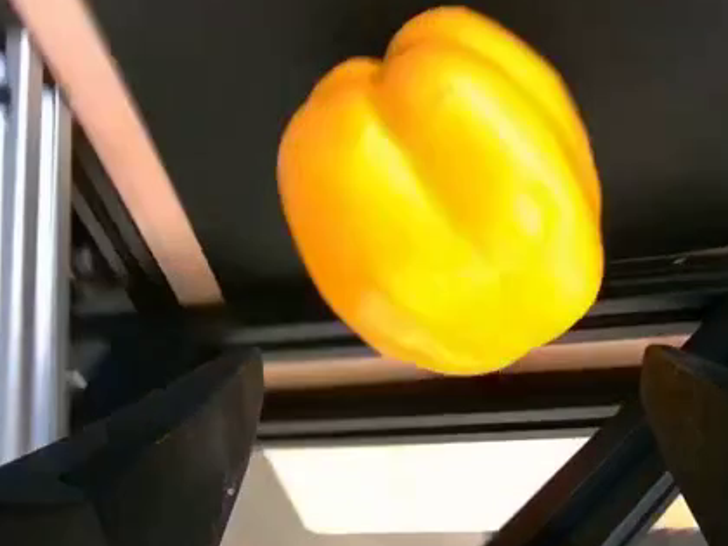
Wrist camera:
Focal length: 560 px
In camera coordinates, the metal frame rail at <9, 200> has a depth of 0.170 meters.
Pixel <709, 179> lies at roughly 0.175 meters from the camera.
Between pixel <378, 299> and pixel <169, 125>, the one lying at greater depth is pixel <169, 125>.
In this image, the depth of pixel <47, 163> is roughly 0.183 meters.
